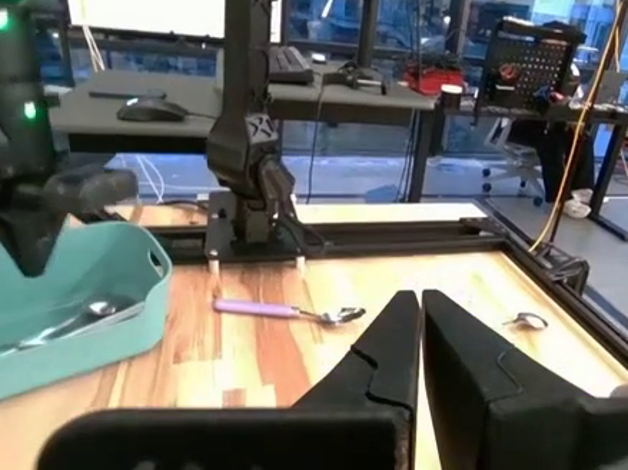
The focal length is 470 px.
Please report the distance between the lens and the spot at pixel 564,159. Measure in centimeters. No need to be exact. Maybe 275 cm.
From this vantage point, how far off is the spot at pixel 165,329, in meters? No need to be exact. Around 0.49 m.
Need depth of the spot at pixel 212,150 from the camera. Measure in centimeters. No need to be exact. Its depth is about 56 cm.
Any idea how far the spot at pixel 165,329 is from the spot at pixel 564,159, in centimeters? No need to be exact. 290 cm or so.
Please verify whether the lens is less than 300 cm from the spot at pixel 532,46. yes
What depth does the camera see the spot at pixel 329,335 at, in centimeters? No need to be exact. About 49 cm from the camera.
